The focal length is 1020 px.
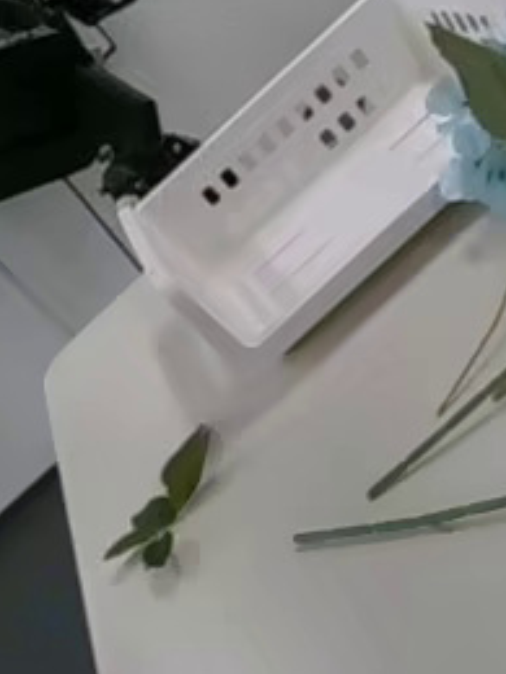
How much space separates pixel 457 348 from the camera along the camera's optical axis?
69.2cm

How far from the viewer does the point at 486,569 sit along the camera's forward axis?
1.797 feet

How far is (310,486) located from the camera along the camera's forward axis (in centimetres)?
69.9

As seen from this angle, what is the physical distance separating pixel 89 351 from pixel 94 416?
156 millimetres

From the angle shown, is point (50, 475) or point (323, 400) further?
point (50, 475)

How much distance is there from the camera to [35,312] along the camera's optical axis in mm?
2630

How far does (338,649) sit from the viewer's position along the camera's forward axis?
0.577m

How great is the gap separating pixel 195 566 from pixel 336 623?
15.3cm

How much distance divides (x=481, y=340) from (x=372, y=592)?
0.615 ft

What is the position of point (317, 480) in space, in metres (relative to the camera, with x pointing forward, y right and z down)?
(0.695, 0.042, 0.094)

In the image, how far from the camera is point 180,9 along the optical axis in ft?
8.211

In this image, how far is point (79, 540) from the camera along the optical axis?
0.855 metres

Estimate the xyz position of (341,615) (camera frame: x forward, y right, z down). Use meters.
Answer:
(0.593, 0.048, 0.155)

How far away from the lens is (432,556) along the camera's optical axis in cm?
57.9

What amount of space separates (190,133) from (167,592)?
2.047m

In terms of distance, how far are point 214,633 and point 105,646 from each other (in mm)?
110

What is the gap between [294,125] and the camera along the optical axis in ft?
3.329

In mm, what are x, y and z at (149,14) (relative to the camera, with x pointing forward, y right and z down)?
(2487, -260, -811)

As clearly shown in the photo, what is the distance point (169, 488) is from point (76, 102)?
0.413m
